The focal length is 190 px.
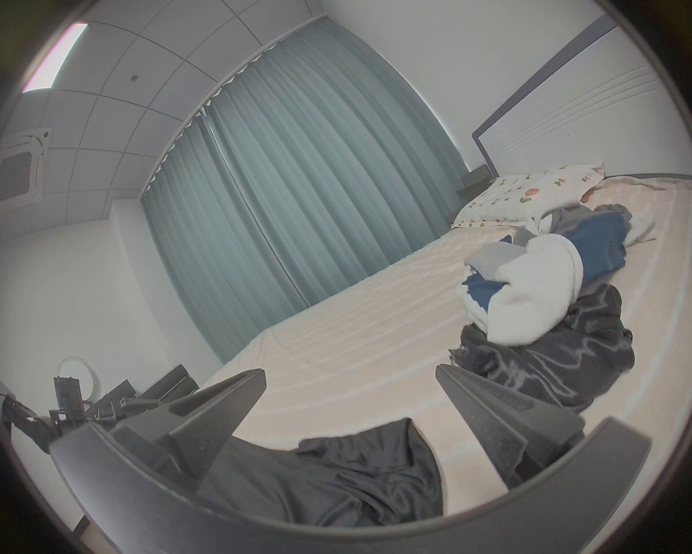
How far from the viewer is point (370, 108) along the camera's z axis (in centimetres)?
115.6

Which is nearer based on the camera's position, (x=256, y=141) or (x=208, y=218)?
(x=256, y=141)

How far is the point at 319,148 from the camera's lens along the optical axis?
129.1 centimetres

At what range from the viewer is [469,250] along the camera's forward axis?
1.881 ft

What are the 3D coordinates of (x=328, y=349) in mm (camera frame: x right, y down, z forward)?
(-48, 209, 523)

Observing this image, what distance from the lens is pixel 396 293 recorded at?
624mm

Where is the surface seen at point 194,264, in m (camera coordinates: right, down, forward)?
(-1.727, -0.142, 1.775)

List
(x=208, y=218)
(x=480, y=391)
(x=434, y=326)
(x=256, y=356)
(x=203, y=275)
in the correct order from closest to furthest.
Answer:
(x=480, y=391) → (x=434, y=326) → (x=256, y=356) → (x=208, y=218) → (x=203, y=275)

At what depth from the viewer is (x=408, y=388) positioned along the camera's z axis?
9.76 inches

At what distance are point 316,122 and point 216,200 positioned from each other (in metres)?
1.19

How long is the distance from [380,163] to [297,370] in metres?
1.41

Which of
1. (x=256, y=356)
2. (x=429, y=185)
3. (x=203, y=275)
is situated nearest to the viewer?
(x=256, y=356)

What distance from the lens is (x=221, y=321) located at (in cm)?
189.7

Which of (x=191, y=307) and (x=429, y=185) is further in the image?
(x=191, y=307)

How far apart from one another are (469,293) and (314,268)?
136.6cm

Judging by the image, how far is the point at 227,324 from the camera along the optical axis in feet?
6.20

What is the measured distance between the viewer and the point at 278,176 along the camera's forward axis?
1394mm

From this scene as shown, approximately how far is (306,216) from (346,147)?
63.2 cm

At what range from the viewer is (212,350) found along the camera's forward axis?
2.05 m

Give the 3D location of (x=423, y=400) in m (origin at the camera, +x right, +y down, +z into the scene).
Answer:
(0.105, 0.166, 0.213)

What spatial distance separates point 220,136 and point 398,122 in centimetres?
168.8

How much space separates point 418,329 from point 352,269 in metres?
1.14
